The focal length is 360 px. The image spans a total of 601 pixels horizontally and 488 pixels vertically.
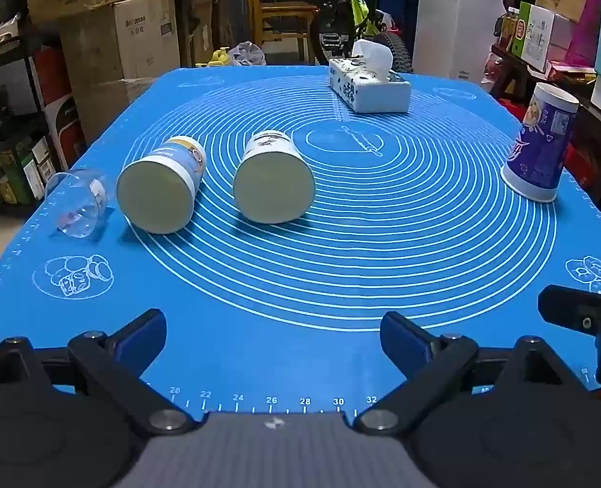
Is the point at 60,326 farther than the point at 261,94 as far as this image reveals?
No

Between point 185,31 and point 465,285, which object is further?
point 185,31

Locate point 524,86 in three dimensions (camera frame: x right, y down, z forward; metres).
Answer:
(0.882, -0.591, 1.097)

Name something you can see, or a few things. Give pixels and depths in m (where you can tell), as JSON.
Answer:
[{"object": "bicycle", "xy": [352, 16]}, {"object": "tissue box", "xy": [369, 85], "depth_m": 0.461}, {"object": "clear plastic cup", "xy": [80, 204]}, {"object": "purple paper cup", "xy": [540, 146], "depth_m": 0.317}, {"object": "blue mat", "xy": [275, 290], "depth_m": 0.253}, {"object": "black shelf", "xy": [0, 117], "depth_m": 0.730}]

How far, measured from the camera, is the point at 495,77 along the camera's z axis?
1.176m

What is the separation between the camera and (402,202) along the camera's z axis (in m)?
0.335

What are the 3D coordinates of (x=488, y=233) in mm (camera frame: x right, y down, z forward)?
(178, -8, 305)

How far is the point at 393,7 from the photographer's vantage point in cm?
193.1

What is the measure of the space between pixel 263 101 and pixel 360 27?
84.1cm

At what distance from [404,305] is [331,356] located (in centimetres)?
6.7

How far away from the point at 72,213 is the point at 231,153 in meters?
0.188

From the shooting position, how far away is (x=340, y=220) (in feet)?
1.022

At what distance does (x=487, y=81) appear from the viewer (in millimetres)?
1223

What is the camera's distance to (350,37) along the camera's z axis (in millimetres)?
1168

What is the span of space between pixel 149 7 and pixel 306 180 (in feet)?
3.458

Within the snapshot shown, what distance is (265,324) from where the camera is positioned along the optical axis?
232 millimetres

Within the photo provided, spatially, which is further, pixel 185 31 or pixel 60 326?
pixel 185 31

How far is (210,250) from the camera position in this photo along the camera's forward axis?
0.281 metres
